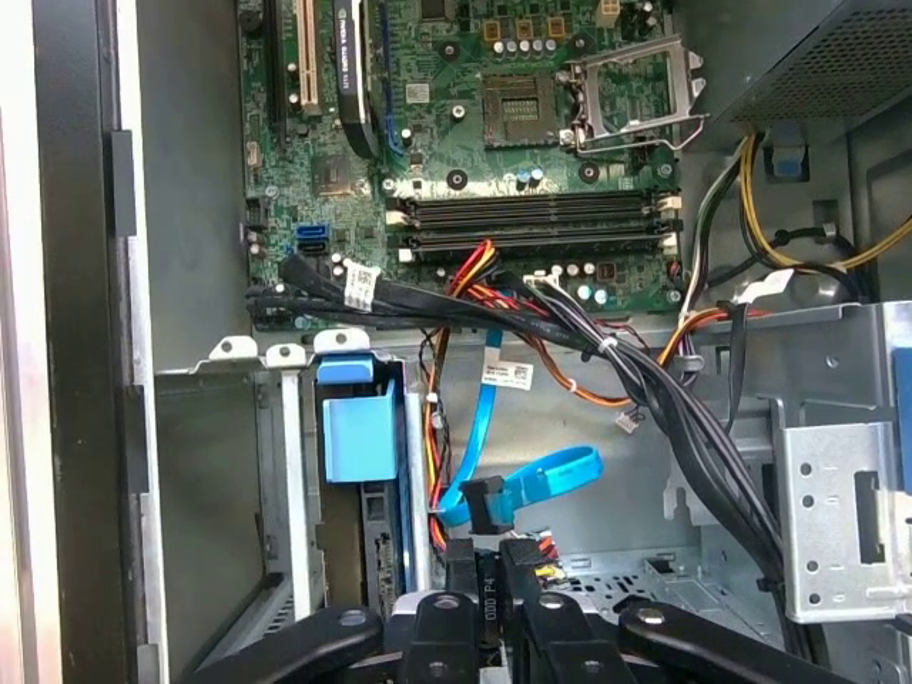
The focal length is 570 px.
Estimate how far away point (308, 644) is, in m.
0.097
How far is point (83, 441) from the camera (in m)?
0.160
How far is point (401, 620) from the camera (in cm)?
11.2
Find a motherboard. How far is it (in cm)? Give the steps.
Location: (513, 128)
Opposite edges: (245, 159), (674, 159)
Span in the image = 674 − 245 = 429 px
Actual span ≈ 24.4 cm
Depth = focal length × actual span / span in the image = 570 × 24.4 / 429 = 32.4 cm
